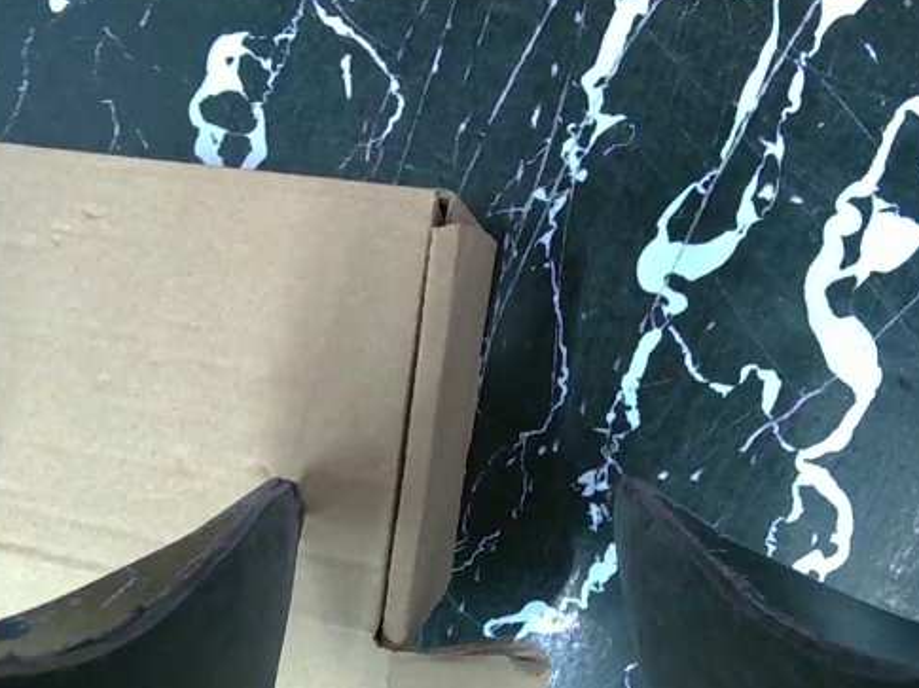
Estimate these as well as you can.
Operator: Is the cardboard near x=105, y=342 less than 4 cm from the gripper's fingertips? Yes or no?
Robot: No
